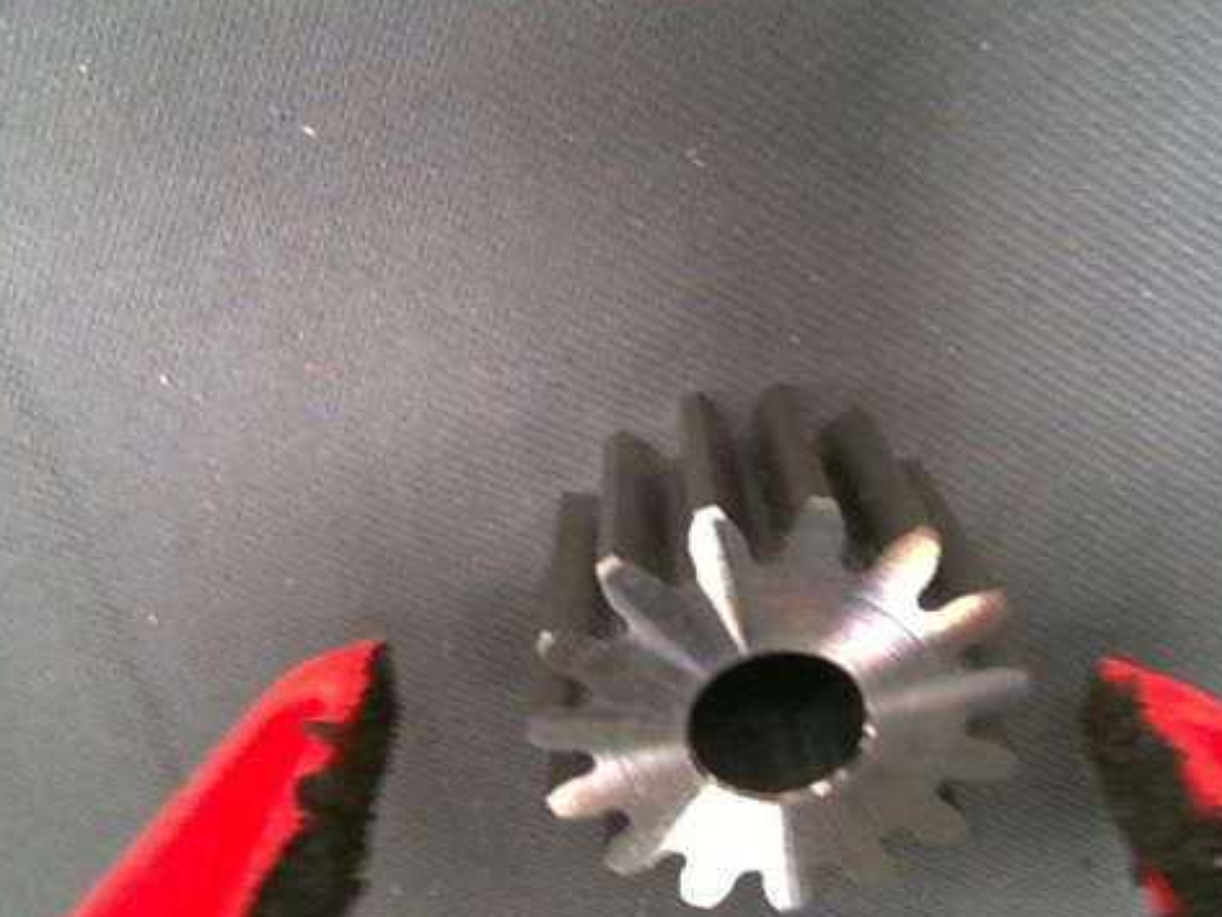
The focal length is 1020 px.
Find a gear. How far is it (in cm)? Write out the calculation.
Location: (775, 711)
Opposite edges: (549, 613), (1019, 696)
Span in pixels = √((1019 - 549)² + (696 - 613)²) = 477 px
True span ≈ 4.0 cm
Distance = focal length · true span / span in pixels = 1020 · 4.0 / 477 = 8.6 cm
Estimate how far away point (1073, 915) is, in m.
0.132
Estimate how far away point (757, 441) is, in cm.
9.7
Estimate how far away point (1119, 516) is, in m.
0.108
